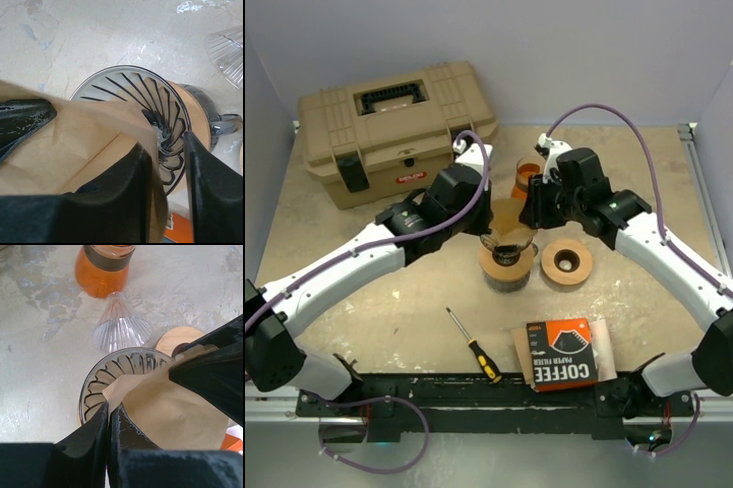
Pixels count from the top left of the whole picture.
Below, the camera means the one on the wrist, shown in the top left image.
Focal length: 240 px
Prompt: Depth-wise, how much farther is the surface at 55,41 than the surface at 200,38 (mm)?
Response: Just about 120 mm.

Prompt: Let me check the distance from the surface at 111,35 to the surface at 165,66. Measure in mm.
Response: My estimate is 98 mm.

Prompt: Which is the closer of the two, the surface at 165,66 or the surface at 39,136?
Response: It looks like the surface at 39,136 is nearer.

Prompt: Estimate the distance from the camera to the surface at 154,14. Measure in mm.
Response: Estimated at 334 mm.

